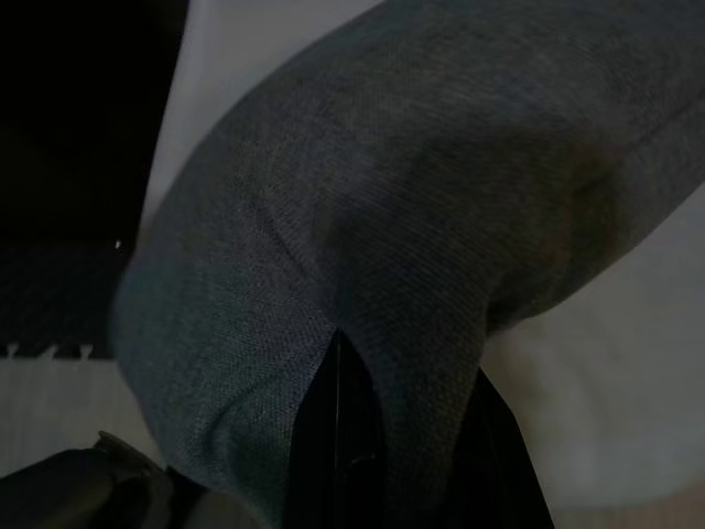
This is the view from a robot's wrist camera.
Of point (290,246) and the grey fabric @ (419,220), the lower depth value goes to the grey fabric @ (419,220).
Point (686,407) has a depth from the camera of twenty-nine centimetres.
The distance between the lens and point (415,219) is eight centimetres.
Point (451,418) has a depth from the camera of seven centimetres.
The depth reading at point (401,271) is eight centimetres.
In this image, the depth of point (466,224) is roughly eight centimetres.
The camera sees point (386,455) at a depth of seven centimetres.
